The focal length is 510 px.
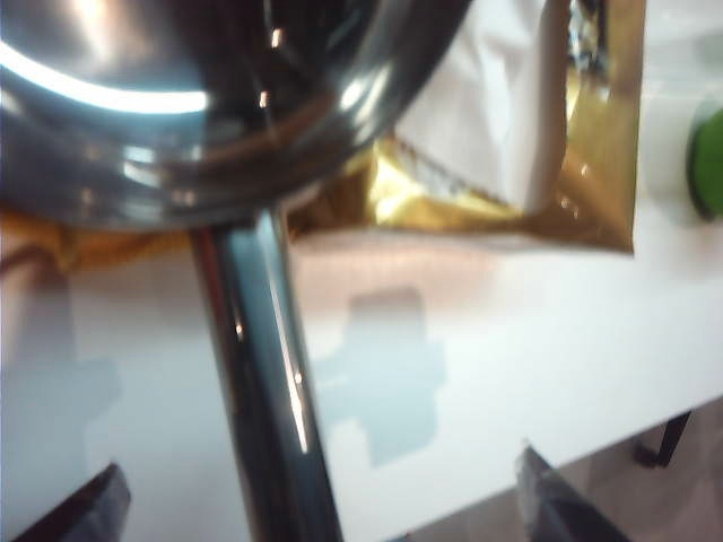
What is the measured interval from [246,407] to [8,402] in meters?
0.08

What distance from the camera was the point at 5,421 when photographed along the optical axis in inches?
5.07

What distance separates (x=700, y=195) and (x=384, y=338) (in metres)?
0.22

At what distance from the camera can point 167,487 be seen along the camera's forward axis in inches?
5.98

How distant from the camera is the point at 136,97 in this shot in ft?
0.35

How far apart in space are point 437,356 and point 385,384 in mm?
26

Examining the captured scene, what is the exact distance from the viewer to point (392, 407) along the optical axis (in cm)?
19.4

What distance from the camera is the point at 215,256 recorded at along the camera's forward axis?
0.302 ft

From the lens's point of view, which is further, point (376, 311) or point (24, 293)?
point (376, 311)

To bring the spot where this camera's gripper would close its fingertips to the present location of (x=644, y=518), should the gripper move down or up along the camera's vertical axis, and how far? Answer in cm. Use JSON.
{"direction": "down", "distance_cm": 69.5}

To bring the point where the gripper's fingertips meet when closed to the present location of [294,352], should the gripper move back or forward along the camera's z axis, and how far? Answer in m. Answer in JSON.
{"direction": "back", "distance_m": 0.018}

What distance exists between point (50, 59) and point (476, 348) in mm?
173

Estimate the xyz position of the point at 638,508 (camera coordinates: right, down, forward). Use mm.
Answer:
(798, 698, 1520)

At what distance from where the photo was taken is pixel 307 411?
0.316 feet

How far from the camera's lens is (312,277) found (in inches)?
6.73

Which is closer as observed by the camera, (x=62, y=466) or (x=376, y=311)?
(x=62, y=466)

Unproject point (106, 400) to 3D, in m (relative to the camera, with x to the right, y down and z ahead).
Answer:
(-0.072, 0.035, 0.141)

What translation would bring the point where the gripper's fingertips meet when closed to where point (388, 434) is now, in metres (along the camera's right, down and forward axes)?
(0.018, 0.017, 0.080)

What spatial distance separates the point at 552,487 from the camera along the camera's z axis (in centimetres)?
10.1

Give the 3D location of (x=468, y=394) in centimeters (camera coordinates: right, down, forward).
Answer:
(4.1, 5.1, 21.4)

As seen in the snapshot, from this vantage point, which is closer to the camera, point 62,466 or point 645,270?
point 62,466

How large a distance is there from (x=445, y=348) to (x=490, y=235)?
7.8 centimetres

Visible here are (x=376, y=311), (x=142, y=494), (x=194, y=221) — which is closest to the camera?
(x=194, y=221)

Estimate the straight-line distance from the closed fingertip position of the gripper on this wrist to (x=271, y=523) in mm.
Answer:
22

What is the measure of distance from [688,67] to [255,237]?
0.29 meters

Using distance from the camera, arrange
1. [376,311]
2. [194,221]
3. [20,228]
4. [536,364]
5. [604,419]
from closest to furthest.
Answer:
[194,221], [20,228], [376,311], [536,364], [604,419]

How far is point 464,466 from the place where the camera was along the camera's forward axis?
0.711 ft
